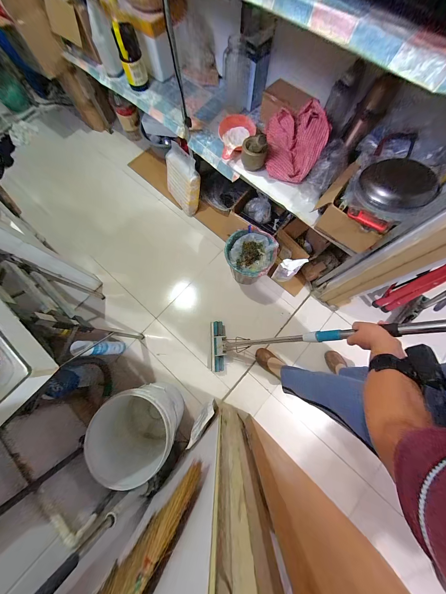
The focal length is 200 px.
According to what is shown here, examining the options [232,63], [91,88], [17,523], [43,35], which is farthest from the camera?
[91,88]

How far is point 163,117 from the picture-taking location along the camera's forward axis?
3.307ft

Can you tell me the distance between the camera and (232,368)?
1105 millimetres

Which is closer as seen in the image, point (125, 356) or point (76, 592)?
point (76, 592)

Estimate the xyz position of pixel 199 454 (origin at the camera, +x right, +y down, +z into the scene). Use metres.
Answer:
(-0.095, 0.649, 0.817)

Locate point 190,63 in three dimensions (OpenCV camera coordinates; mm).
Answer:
(-168, -1221, 1033)

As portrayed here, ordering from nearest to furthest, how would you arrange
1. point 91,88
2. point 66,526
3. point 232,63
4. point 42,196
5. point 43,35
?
point 66,526
point 232,63
point 43,35
point 91,88
point 42,196

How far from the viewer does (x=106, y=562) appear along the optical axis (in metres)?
0.606

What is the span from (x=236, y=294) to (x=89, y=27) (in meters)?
1.517

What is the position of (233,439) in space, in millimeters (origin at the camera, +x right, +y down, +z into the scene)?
(36, 485, 671)

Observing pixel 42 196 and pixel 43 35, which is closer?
pixel 43 35

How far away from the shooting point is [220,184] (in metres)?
1.256

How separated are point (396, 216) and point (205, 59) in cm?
126.2

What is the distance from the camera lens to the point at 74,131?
4.947 ft

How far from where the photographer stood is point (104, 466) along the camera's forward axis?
29.18 inches

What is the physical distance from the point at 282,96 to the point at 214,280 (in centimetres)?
97.8

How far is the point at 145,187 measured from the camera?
4.577 feet

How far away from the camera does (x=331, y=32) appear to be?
0.424 meters

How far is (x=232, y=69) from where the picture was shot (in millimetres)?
887

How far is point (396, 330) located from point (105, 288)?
1358mm

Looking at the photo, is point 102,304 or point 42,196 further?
point 42,196

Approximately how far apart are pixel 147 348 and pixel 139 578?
34.15 inches

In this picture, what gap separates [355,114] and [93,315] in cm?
159.0
